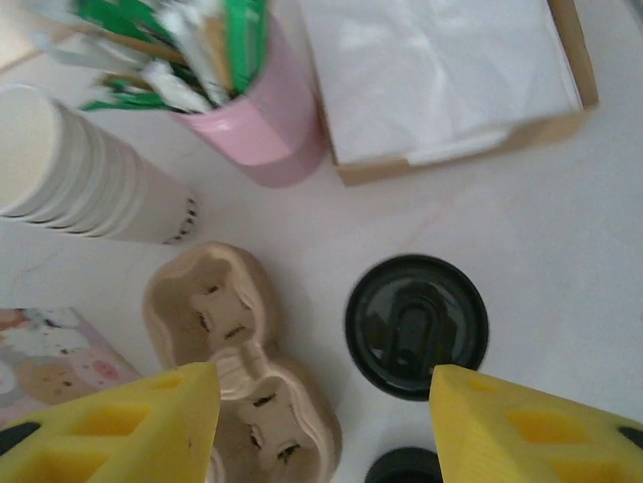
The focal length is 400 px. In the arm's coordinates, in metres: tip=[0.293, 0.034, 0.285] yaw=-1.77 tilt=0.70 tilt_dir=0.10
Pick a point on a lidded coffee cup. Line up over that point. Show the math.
Lidded coffee cup: at (416, 324)
Going straight down, the gripper lands at: (384, 345)
Gap right in the picture ≈ 0.020 m
Gap up in the picture ≈ 0.012 m
Picture right, in the arm's axes = (cos(yaw), sin(yaw)) = (cos(-1.77), sin(-1.77)) = (-0.198, -0.980)
Picture up, in the arm's axes = (-sin(yaw), cos(yaw)) = (0.980, -0.198)
Move = gap right × picture right + gap up × picture up = 0.020 × (-0.198, -0.980) + 0.012 × (0.980, -0.198) = (0.008, -0.022) m
New position = tip + move = (0.293, 0.034) + (0.008, -0.022) = (0.301, 0.012) m
Length of the move = √(0.008² + (-0.022)²) = 0.023 m
Lined up before moving (within 0.02 m)? 0.023 ≥ 0.02, so no
